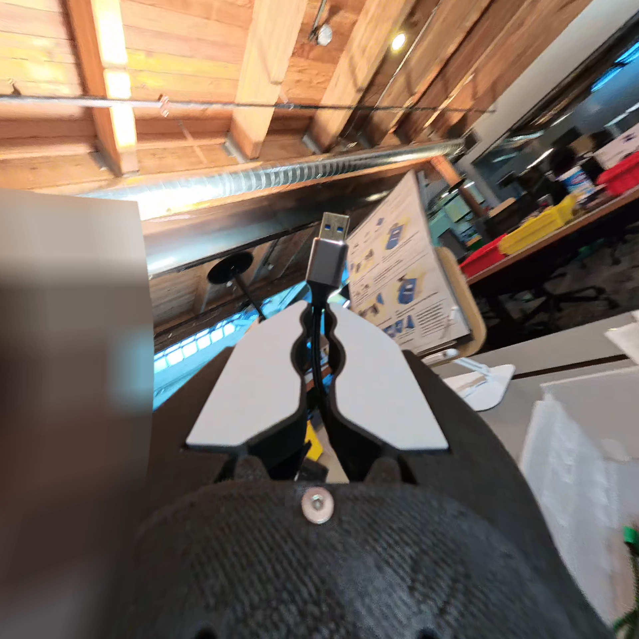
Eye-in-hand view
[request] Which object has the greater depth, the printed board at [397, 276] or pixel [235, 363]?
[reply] printed board at [397, 276]
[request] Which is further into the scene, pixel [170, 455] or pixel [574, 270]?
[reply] pixel [574, 270]
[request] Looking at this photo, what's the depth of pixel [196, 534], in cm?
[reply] 5
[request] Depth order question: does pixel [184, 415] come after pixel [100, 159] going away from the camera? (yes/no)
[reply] no
